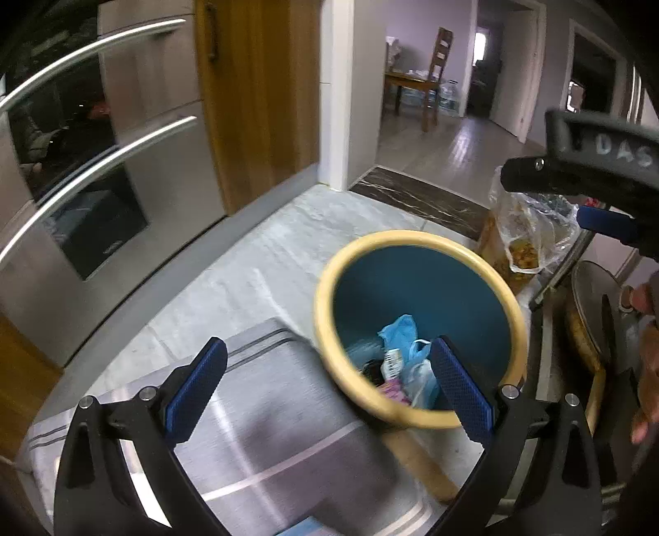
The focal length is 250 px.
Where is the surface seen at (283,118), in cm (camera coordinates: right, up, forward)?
(-12.1, 42.5, 61.4)

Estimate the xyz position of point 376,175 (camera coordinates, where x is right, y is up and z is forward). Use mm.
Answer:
(213, 400, 1003)

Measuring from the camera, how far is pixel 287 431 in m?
0.198

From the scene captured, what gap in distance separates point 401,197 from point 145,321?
915 mm

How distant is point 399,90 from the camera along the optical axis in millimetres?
1715

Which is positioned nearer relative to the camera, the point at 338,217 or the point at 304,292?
the point at 304,292

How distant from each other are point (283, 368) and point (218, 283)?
17.29 inches

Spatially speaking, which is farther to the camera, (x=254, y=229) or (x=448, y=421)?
(x=254, y=229)

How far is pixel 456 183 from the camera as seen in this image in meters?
1.018

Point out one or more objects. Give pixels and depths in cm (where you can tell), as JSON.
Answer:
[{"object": "blue face mask", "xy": [398, 330], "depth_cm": 40.9}, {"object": "grey striped mat", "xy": [264, 445], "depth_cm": 18.7}, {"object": "bin", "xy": [416, 237], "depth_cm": 33.2}, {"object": "clear bag", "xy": [531, 231]}, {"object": "barcode label", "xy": [392, 359], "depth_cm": 36.4}]

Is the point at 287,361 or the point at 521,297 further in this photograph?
the point at 521,297

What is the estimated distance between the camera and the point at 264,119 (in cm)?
56.1

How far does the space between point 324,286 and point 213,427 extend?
0.185m

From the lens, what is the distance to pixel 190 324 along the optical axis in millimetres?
523

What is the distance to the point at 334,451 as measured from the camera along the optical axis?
7.30 inches

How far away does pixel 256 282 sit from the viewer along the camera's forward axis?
611mm

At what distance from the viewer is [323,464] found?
17.7 centimetres

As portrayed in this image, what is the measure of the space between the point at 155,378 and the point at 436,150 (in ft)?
5.312
